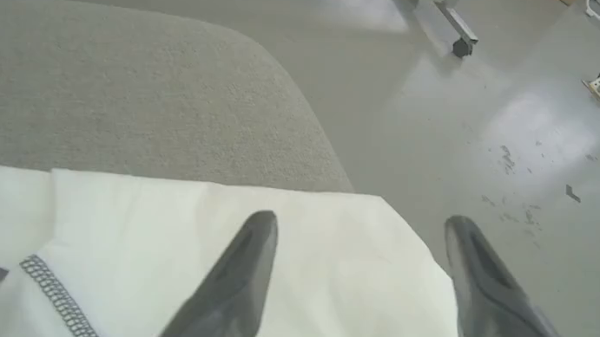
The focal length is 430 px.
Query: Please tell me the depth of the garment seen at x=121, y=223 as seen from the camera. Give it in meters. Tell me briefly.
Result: The depth is 0.240 metres.
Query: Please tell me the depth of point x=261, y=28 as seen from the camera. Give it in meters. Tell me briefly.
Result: The depth is 1.034 metres.
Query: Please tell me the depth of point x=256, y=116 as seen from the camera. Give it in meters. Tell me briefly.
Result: The depth is 0.343 metres.
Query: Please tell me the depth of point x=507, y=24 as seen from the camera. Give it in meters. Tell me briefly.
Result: The depth is 1.690 metres.
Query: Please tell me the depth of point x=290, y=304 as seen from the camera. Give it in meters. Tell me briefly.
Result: The depth is 0.246 metres.
